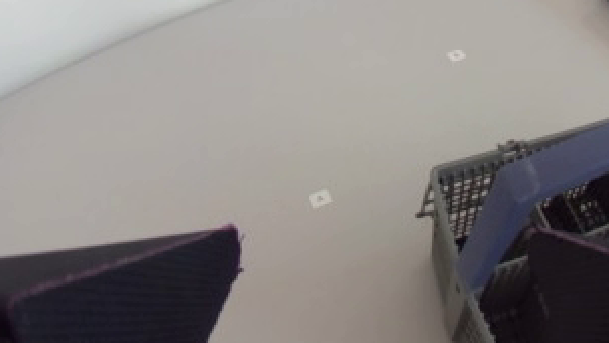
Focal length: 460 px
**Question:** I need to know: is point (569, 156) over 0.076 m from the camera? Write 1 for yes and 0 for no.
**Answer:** 1

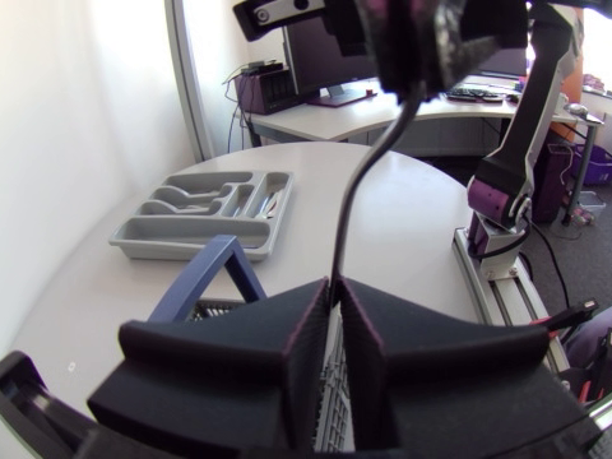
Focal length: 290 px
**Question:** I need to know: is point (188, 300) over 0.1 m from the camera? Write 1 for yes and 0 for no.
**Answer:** 1

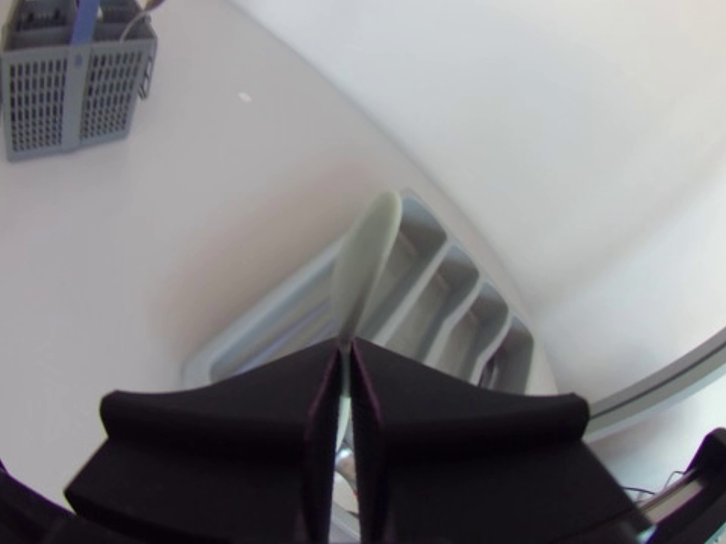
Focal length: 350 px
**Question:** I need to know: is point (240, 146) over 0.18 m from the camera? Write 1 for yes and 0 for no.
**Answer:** 1

